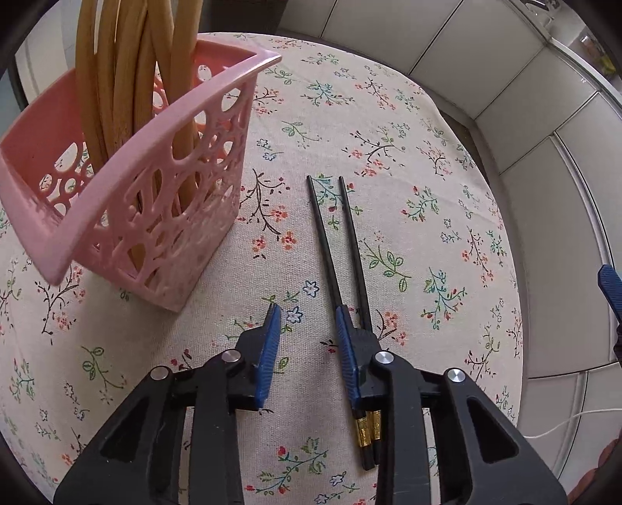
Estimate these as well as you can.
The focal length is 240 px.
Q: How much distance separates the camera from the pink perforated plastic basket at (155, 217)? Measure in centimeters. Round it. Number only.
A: 5
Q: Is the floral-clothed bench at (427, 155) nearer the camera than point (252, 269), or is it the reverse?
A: point (252, 269)
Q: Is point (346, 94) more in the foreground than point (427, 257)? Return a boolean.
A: False
